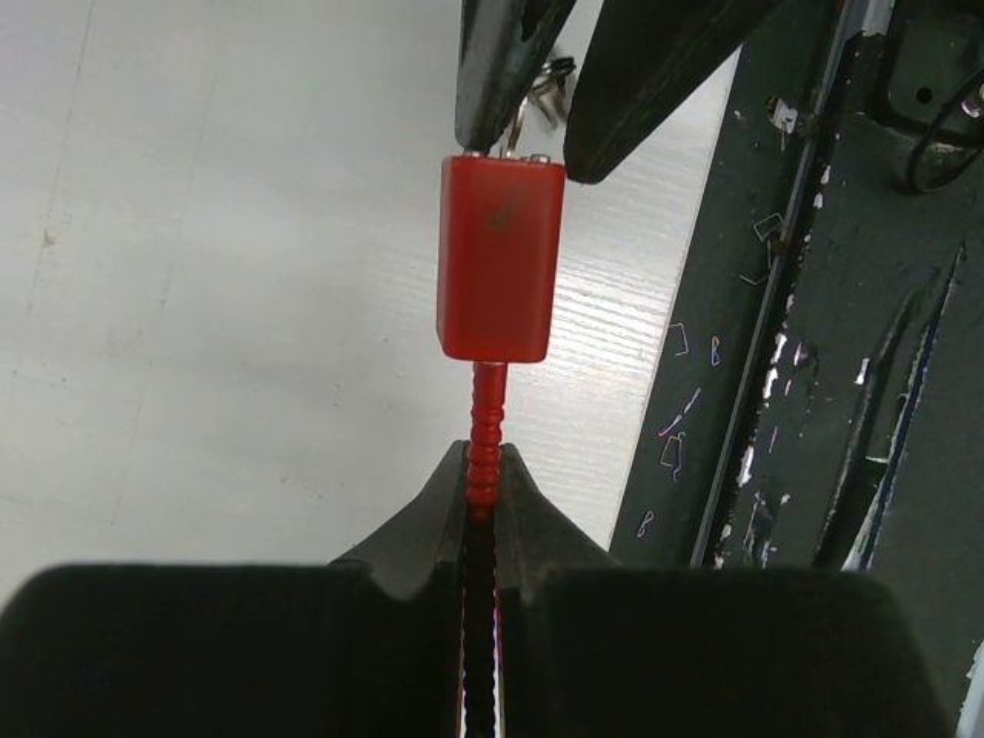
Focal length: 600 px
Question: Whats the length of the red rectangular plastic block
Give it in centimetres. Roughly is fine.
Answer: 3

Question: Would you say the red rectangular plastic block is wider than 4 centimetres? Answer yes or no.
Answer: No

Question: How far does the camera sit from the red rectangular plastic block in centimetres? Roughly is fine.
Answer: 9

